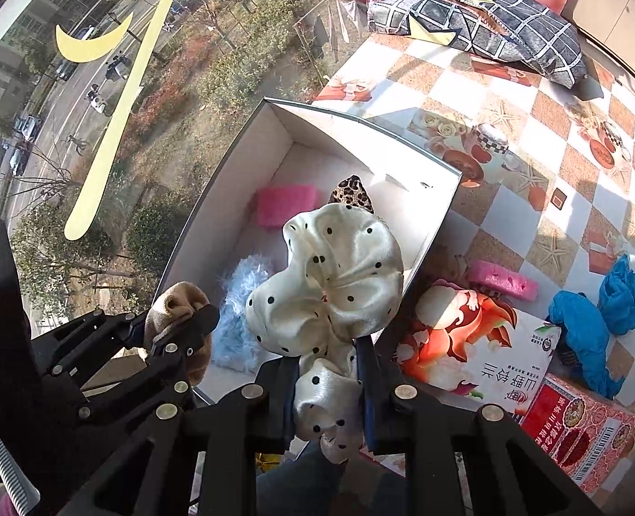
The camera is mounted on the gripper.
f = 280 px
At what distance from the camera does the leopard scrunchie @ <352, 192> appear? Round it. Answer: ~28 centimeters
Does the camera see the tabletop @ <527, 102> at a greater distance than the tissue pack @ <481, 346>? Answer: yes
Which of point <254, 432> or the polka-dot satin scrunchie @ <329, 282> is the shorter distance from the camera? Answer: point <254, 432>
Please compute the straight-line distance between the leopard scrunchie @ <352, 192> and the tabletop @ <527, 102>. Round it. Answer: ~29 centimeters
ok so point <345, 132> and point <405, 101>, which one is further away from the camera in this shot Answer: point <405, 101>
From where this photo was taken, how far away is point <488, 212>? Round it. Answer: ~28 centimeters
